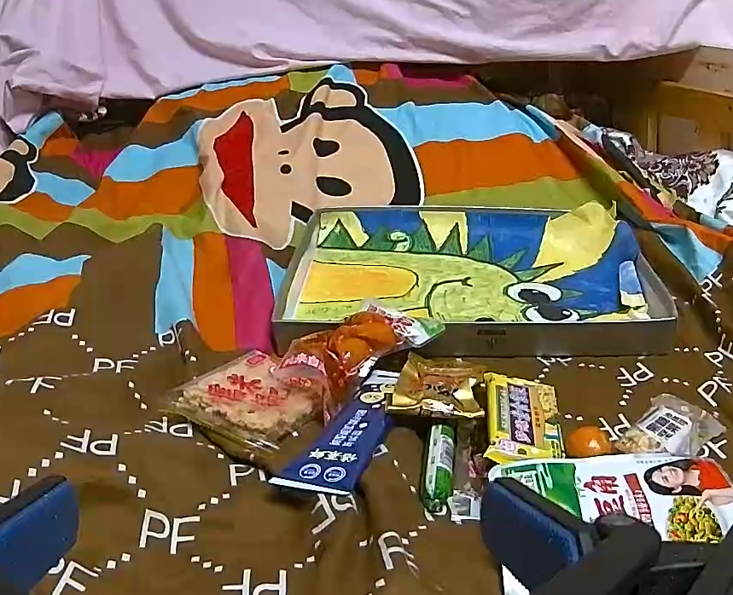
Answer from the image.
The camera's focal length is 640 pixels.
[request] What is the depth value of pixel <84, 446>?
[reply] 31.7 cm
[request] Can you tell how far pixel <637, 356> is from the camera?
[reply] 49.7 cm
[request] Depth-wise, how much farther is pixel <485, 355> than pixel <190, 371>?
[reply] 7.6 cm
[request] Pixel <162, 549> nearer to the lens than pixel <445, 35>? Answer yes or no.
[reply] yes
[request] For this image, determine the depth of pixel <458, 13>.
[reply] 91.3 cm
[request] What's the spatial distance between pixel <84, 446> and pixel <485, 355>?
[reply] 32.1 cm
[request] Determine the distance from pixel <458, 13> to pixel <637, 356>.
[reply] 64.6 cm
